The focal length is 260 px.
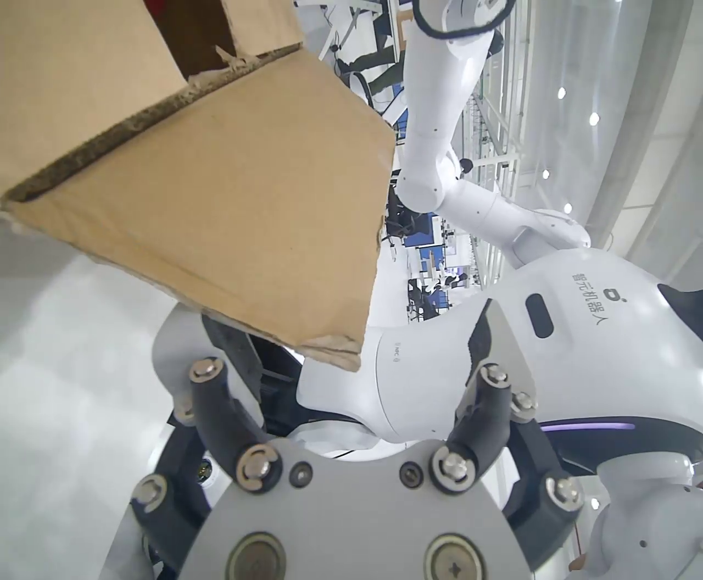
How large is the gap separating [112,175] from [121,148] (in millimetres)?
14

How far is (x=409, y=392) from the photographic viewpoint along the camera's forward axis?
40.8cm

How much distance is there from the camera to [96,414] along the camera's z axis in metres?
0.194

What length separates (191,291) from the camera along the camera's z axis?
0.279 feet

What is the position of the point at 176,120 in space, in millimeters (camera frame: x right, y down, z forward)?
(-80, -75, 111)

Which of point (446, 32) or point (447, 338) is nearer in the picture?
point (446, 32)

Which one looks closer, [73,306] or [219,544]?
[219,544]

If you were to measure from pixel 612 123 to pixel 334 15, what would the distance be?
460.3 centimetres

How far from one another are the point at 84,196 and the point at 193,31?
0.174 m

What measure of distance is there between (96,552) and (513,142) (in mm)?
7257

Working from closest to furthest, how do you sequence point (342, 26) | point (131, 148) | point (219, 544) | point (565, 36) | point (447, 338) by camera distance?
point (219, 544) → point (131, 148) → point (447, 338) → point (342, 26) → point (565, 36)

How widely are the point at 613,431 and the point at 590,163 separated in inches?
244.13

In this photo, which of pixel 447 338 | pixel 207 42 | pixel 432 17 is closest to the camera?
pixel 207 42

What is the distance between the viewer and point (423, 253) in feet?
17.771

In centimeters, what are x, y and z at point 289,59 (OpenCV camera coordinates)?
(-5.7, -19.1, 20.8)

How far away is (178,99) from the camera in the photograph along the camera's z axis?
113mm

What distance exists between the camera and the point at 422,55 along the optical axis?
27.0 centimetres

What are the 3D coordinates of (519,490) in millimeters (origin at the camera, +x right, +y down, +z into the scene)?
(45, 56, 69)

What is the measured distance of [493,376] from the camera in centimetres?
8.3

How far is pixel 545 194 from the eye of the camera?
5.714 m

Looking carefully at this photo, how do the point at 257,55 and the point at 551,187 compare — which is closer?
the point at 257,55

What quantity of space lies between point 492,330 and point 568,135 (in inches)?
269.57

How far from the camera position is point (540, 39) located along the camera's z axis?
13.544 feet
